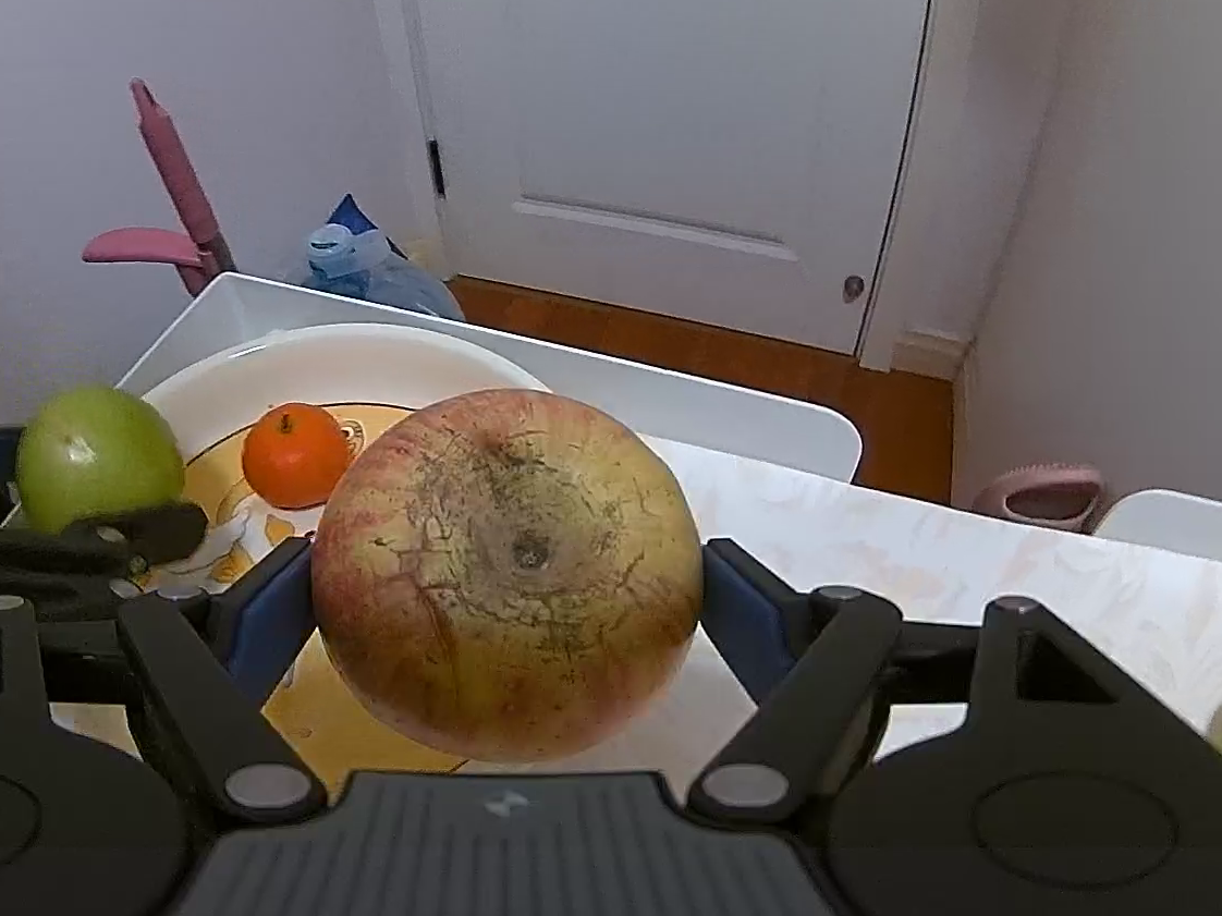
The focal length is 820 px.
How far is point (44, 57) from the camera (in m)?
0.689
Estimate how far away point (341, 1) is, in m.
1.137
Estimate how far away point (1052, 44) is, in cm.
83.7
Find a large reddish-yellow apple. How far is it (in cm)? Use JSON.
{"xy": [510, 588], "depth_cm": 11.2}
